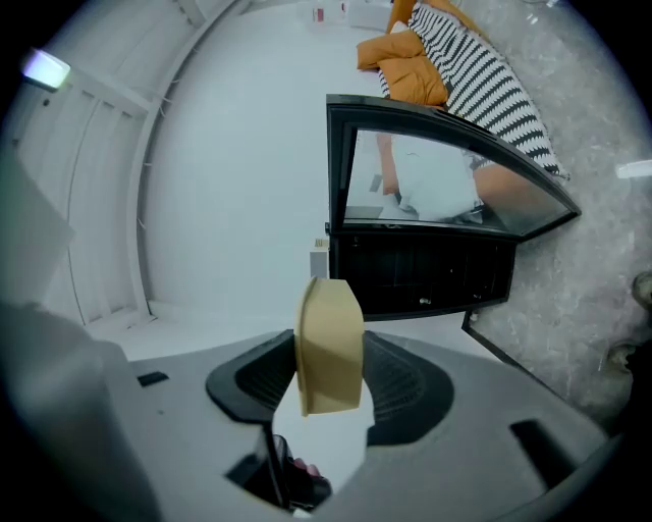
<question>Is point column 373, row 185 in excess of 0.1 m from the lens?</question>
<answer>Yes.</answer>
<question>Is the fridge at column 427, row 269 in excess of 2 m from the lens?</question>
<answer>No.</answer>
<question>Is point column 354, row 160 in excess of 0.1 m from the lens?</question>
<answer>Yes.</answer>
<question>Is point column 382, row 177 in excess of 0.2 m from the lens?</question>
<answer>Yes.</answer>
